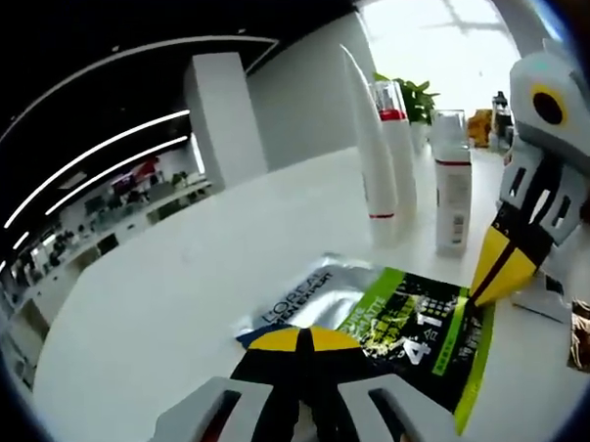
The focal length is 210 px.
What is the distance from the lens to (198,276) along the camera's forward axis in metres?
0.230

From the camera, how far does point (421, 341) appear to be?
0.288 ft

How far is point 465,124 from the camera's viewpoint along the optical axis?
0.103m

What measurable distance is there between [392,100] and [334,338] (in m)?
0.242

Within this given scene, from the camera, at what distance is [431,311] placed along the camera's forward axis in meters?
0.104

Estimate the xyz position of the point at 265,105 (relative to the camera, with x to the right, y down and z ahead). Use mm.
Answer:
(-549, -2138, 3390)

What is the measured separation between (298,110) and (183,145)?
3.122 metres

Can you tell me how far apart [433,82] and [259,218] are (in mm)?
2388

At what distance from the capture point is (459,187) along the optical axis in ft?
0.396

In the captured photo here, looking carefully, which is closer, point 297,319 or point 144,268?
point 297,319

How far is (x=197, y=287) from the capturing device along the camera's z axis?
20.8 cm

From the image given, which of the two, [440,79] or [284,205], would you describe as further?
[440,79]

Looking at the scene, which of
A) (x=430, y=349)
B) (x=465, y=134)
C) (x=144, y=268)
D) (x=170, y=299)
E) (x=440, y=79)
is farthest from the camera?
(x=440, y=79)

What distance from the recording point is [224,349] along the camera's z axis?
0.392 ft

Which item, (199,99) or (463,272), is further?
(199,99)

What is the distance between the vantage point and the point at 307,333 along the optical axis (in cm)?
9.5

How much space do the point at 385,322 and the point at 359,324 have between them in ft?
0.055

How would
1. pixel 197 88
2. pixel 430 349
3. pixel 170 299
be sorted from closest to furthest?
pixel 430 349 < pixel 170 299 < pixel 197 88

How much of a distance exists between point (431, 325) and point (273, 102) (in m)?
3.836

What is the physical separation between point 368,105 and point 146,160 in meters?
5.230

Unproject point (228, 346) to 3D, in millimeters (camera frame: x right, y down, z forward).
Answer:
(-48, 87, 122)

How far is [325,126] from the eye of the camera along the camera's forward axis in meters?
2.752

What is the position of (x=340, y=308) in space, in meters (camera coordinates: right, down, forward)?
(0.032, 0.062, 0.135)
